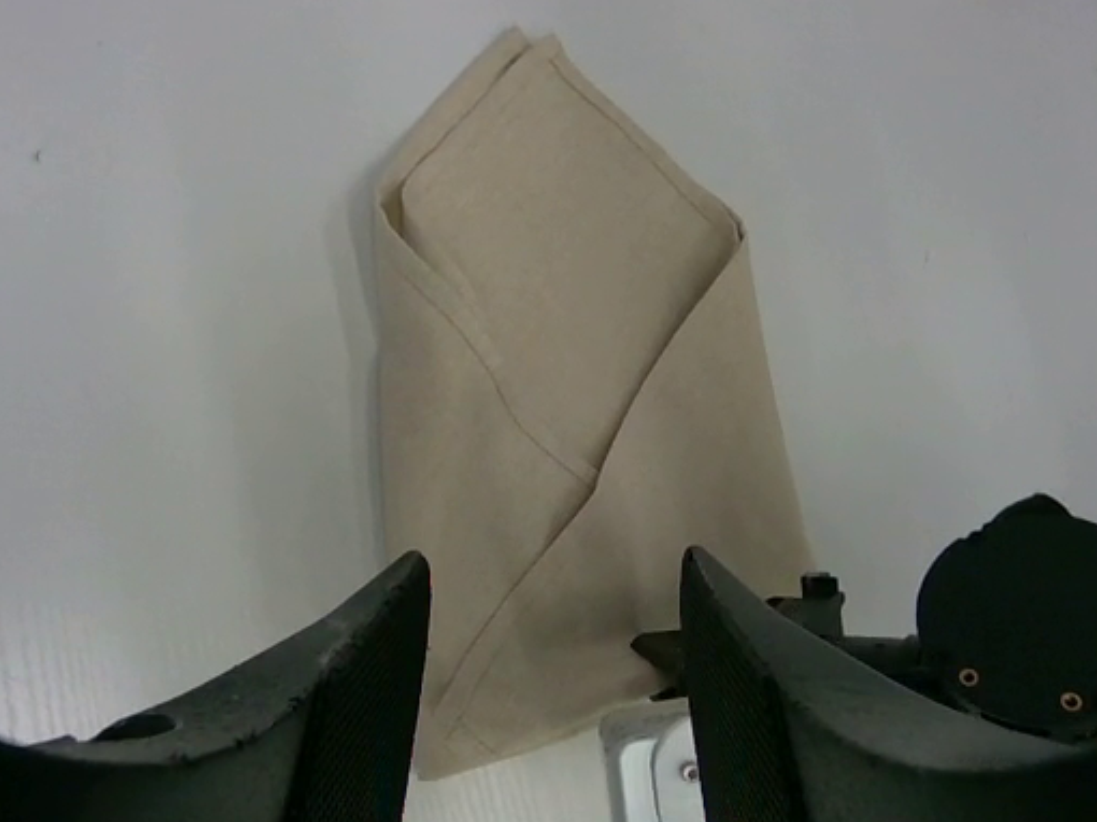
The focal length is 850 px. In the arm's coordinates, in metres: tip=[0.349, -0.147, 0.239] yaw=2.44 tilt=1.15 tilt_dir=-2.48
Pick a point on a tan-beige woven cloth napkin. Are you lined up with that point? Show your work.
Tan-beige woven cloth napkin: at (579, 416)
Where the gripper would land if it went straight down: (333, 614)
Offset right in the picture ≈ 0.115 m
Offset up in the picture ≈ 0.097 m
Picture right, in the arm's axes = (cos(yaw), sin(yaw)) = (cos(2.44), sin(2.44)) = (-0.764, 0.645)
Picture up, in the arm's axes = (-sin(yaw), cos(yaw)) = (-0.645, -0.764)
Move = offset right × picture right + offset up × picture up = 0.115 × (-0.764, 0.645) + 0.097 × (-0.645, -0.764) = (-0.150, 0.000) m
New position = tip + move = (0.349, -0.147) + (-0.150, 0.000) = (0.199, -0.147) m
Distance to move = √((-0.150)² + 0.000²) = 0.150 m
Lined up (within 0.02 m)? 0.150 ≥ 0.02, so no
